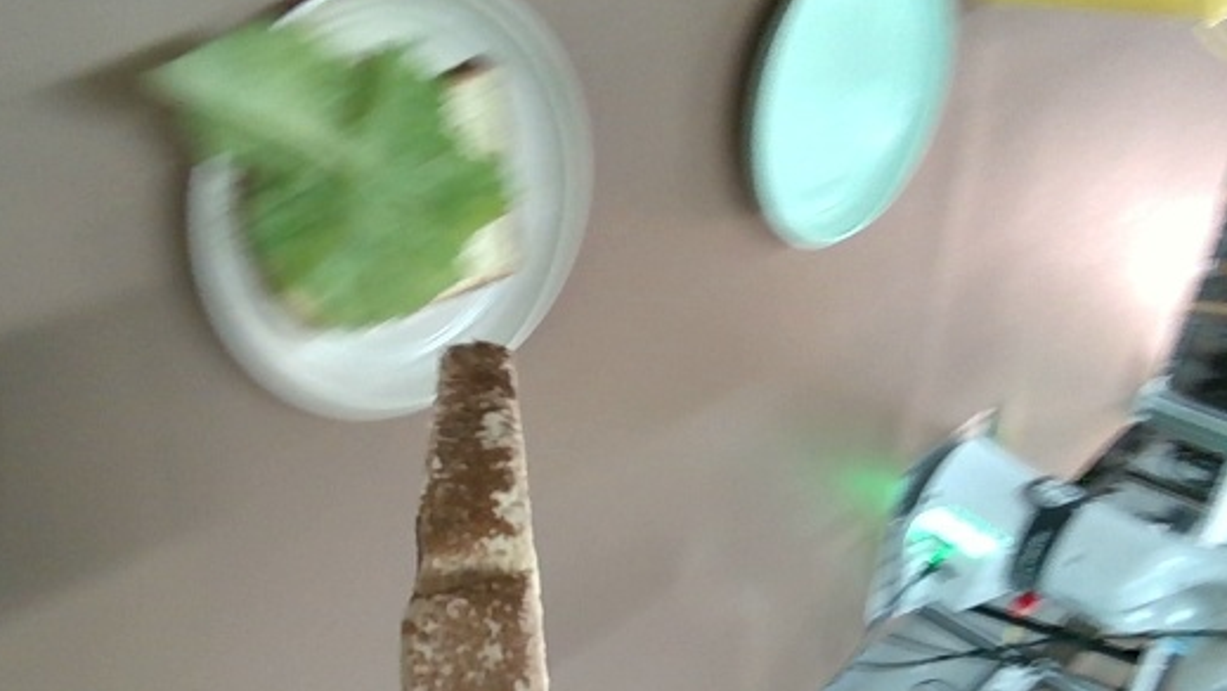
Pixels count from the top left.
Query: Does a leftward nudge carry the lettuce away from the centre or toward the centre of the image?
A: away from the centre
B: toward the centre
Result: A
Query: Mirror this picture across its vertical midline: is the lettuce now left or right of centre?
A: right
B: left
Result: A
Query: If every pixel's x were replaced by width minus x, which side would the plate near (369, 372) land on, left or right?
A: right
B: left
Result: A
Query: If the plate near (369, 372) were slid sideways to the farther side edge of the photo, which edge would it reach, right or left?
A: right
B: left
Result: A
